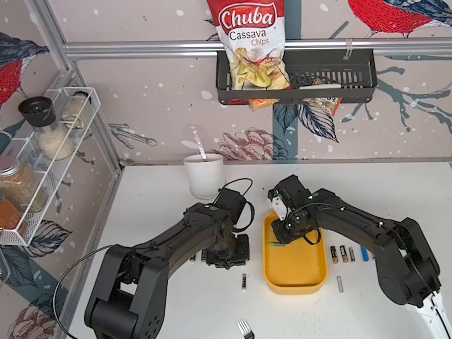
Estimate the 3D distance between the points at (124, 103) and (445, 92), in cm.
98.8
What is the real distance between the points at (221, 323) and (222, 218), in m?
0.326
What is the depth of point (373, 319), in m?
0.889
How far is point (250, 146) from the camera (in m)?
1.245
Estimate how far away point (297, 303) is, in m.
0.916
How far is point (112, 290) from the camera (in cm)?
49.9
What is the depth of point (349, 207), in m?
0.729
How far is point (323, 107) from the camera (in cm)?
91.3
